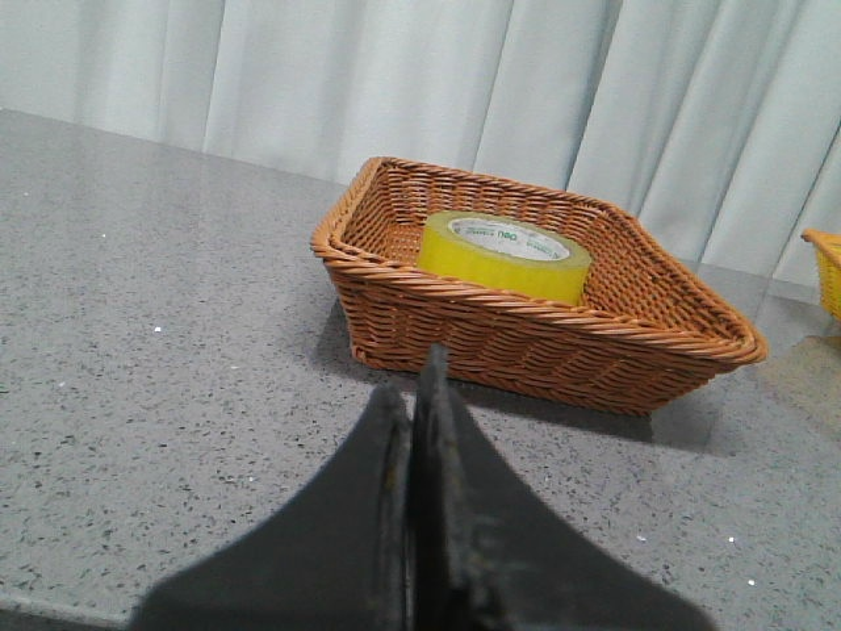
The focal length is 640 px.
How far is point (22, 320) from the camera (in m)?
0.325
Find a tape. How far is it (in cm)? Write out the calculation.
Position in the image: (471, 257)
Edge pixels: (424, 235), (586, 273)
Size in the image = sqrt((586 - 424)^2 + (273 - 235)^2) = 166 px
Physical size: about 10.4 cm
Depth = focal length * physical size / size in the image = 640 * 10.4 / 166 = 40.1 cm
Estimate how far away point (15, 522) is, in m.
0.207
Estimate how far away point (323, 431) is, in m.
0.290
